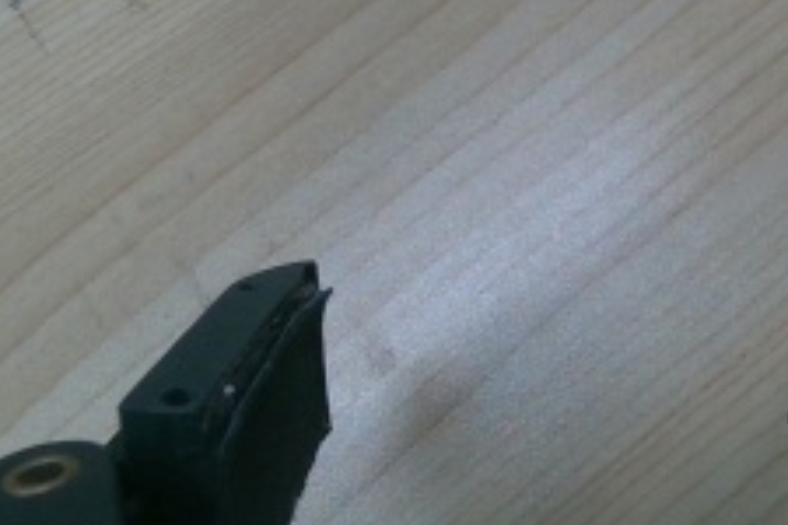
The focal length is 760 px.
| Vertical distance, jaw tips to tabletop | 2.6 cm |
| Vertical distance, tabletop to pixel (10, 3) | 0.0 cm |
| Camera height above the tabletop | 13.8 cm |
